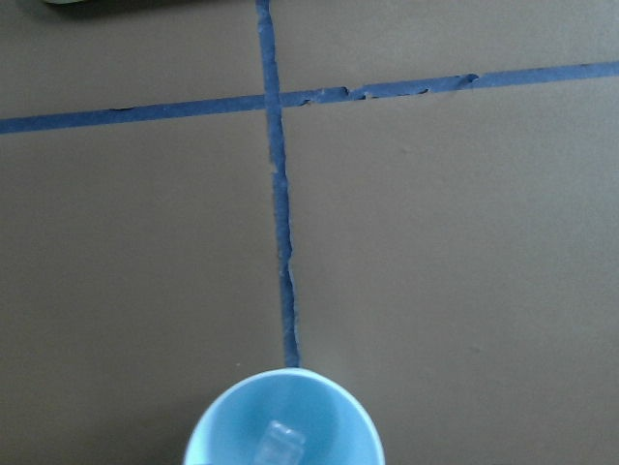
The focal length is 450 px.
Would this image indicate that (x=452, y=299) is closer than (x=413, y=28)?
Yes

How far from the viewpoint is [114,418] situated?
254 millimetres

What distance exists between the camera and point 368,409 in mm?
255

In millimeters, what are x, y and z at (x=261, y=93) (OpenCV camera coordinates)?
(-31, -88, 286)

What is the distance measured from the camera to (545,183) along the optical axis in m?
0.276

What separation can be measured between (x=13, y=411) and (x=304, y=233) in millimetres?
196

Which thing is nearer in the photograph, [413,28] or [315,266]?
[315,266]

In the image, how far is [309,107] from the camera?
28.5cm

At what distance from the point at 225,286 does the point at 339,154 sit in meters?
0.107

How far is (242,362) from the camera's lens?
0.260 metres

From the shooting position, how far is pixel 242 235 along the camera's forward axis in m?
0.271

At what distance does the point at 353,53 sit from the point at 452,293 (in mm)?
164

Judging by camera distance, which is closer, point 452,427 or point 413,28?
point 452,427

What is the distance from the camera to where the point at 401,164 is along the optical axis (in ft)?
0.914

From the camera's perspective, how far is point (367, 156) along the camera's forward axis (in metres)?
0.279

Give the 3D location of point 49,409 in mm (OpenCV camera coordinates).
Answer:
(-149, 102, 255)

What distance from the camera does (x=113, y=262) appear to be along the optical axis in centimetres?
26.9

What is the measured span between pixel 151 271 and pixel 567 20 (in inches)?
12.29

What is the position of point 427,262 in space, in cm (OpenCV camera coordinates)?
(7.0, 1.9, 26.9)

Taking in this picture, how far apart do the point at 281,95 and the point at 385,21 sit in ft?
0.279

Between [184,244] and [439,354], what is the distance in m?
0.164
